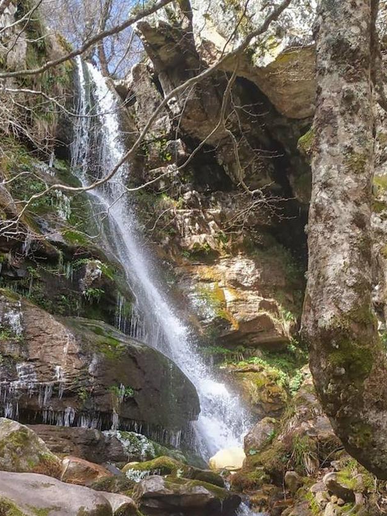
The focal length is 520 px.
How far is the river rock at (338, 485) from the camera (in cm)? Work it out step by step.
Edges: (322, 479), (355, 496)
Real size ≈ 32.0 cm
Size in pixels = √((355 − 322)² + (496 − 479)²) = 37 px
Depth = focal length × real size / size in pixels = 520 × 32.0 / 37 = 449.7 cm
